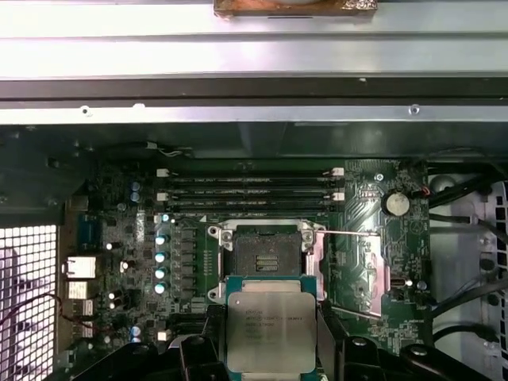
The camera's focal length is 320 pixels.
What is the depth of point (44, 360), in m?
0.23
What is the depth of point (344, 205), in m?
0.27
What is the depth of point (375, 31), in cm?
29.5
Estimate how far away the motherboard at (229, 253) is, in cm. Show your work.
Actual span ≈ 30.0 cm
Edge pixels: (76, 253), (429, 255)
Span in pixels = √((429 − 76)² + (255 − 253)²) = 353 px
Distance = focal length × actual span ÷ span in pixels = 320 × 30.0 ÷ 353 = 27.2 cm
